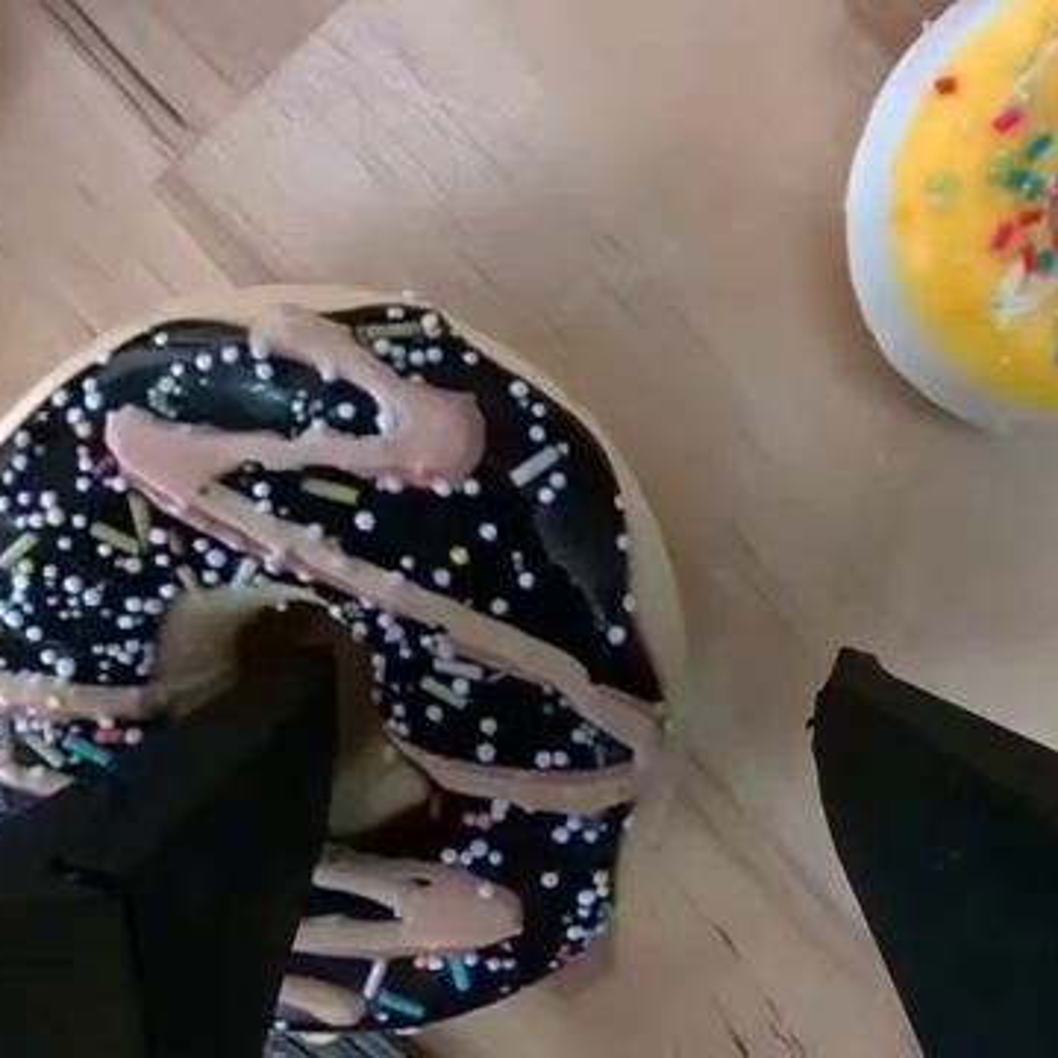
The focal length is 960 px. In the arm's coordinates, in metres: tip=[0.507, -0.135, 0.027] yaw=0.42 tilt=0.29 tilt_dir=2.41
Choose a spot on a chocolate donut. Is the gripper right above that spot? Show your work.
Chocolate donut: pixel (304, 615)
Where the gripper would land: (592, 704)
Offset right in the picture: about -0.029 m
Offset up in the picture: about 0.012 m
Picture right, in the arm's axes = (cos(yaw), sin(yaw)) = (cos(0.42), sin(0.42)) = (0.913, 0.408)
Picture up, in the arm's axes = (-sin(yaw), cos(yaw)) = (-0.408, 0.913)
Move = offset right * picture right + offset up * picture up = -0.029 * (0.913, 0.408) + 0.012 * (-0.408, 0.913) = (-0.031, -0.001) m
New position = tip + move = (0.507, -0.135) + (-0.031, -0.001) = (0.476, -0.136) m
Distance to move = sqrt((-0.031)^2 + (-0.001)^2) = 0.031 m
Lined up (within 0.02 m)? 0.031 >= 0.02, so no
